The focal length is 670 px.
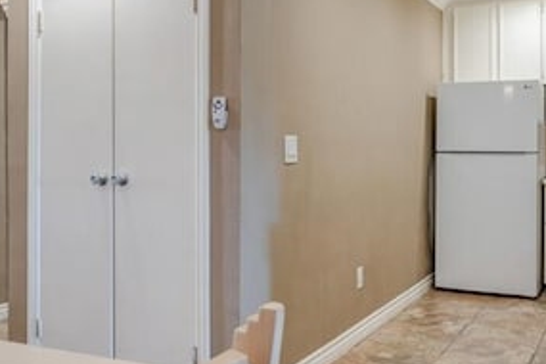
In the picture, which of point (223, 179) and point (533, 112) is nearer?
point (223, 179)

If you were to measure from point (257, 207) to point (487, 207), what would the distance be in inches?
111

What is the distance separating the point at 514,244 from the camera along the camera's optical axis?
16.7 ft

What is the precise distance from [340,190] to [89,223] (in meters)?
1.38

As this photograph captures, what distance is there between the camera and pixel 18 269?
3.44 m

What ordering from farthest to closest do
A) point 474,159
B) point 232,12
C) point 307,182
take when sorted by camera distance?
point 474,159
point 307,182
point 232,12

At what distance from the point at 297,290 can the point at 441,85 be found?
106 inches

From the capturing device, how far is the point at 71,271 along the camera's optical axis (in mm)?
3246

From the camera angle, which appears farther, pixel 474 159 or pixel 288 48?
pixel 474 159

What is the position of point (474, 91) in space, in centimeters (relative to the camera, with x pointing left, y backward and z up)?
(-157, -519, 71)

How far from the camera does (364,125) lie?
4107 millimetres

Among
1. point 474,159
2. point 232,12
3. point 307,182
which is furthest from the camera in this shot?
point 474,159

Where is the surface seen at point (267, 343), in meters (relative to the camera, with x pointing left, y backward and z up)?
(0.01, -0.83, -0.20)

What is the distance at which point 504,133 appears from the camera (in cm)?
510

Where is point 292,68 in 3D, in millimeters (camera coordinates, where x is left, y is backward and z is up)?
(-92, -3196, 549)

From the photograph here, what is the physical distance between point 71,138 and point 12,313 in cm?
99

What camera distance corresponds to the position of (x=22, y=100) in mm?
3397

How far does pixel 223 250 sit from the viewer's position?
2824 millimetres

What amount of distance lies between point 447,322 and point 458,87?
6.23 ft

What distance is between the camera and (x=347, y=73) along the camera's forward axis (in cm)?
382

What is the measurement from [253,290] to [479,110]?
9.88 ft

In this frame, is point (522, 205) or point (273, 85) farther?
point (522, 205)

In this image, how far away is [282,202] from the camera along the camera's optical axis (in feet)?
10.3
